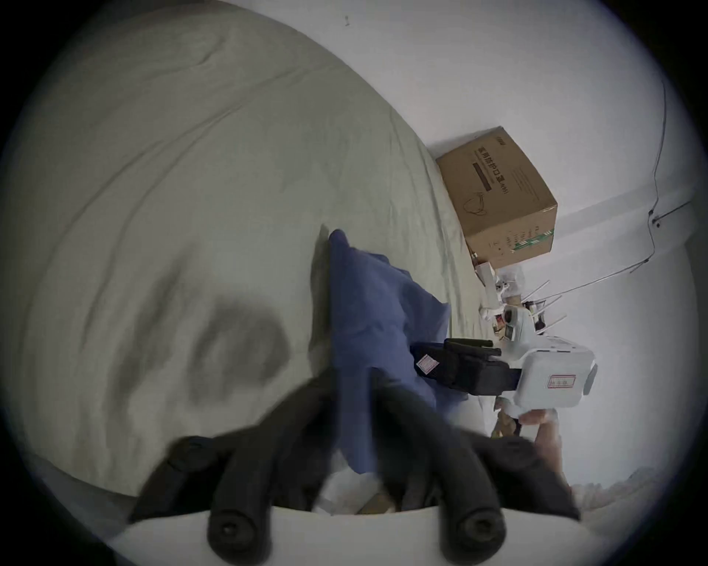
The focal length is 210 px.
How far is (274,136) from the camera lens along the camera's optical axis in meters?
0.177

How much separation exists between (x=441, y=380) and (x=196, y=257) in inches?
9.59

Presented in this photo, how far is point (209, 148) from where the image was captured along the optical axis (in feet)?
0.394

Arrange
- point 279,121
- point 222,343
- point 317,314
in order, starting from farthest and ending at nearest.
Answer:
1. point 279,121
2. point 317,314
3. point 222,343

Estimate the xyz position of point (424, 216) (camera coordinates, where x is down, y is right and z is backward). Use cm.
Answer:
(-15.4, 16.0, -44.7)

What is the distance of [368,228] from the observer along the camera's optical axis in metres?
0.255

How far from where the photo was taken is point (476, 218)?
0.848 m

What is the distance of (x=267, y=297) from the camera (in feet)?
0.448

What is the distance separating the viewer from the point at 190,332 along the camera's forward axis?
9.3 cm

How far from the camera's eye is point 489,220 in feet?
2.624

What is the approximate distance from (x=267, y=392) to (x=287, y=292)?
7.3 centimetres

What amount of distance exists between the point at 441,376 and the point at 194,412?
0.718 ft

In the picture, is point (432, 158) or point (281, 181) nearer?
point (281, 181)

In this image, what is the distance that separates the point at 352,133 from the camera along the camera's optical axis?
0.314 metres

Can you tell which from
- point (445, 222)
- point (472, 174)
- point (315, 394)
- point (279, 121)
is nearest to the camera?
point (315, 394)

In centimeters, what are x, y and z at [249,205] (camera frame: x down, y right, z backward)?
(-6.0, -8.1, -14.1)

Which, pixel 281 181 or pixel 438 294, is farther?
pixel 438 294

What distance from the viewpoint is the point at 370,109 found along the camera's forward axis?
46.0cm

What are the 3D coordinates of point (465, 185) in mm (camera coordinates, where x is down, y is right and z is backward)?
(-515, 578, -917)

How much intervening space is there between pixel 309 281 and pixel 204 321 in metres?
0.087

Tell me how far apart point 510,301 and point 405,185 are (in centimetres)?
167.7

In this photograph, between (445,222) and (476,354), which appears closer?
(476,354)
